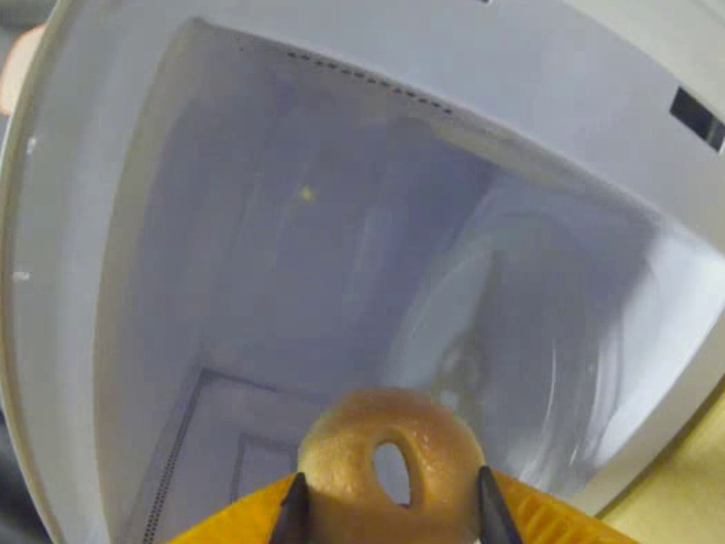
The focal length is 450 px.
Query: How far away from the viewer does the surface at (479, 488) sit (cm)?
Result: 12.0 centimetres or so.
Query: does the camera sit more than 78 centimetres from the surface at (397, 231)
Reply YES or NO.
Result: NO
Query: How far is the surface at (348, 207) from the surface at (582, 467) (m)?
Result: About 0.269 metres.
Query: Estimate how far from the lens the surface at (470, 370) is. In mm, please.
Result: 250 millimetres.
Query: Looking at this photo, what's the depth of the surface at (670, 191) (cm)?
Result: The depth is 9.5 centimetres.
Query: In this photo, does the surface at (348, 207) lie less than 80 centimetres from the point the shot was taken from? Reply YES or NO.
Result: YES
